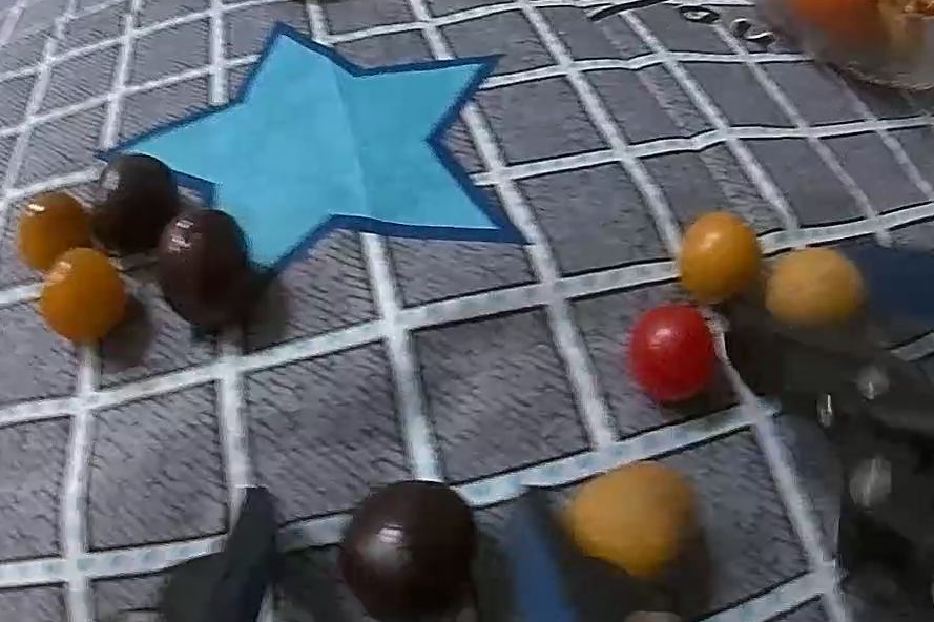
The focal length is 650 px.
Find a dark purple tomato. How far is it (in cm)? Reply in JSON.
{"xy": [409, 550], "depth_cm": 10.6}
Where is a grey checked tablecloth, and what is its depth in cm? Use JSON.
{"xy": [346, 397], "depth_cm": 14.3}
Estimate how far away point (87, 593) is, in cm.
12.1
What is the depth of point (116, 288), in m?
0.151
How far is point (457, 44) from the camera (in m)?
0.212
